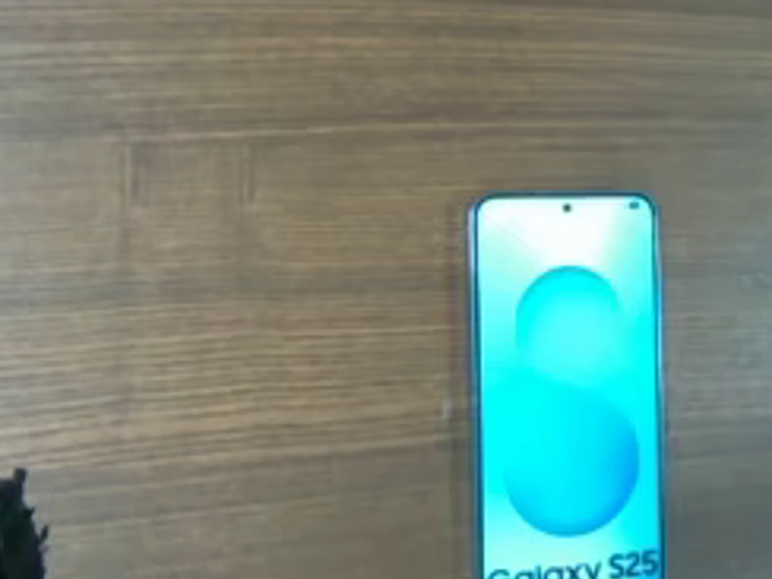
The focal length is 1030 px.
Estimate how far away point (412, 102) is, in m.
0.36
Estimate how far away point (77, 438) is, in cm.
31.8
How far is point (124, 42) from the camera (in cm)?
33.0
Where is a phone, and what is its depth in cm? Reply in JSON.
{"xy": [567, 245], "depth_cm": 36.6}
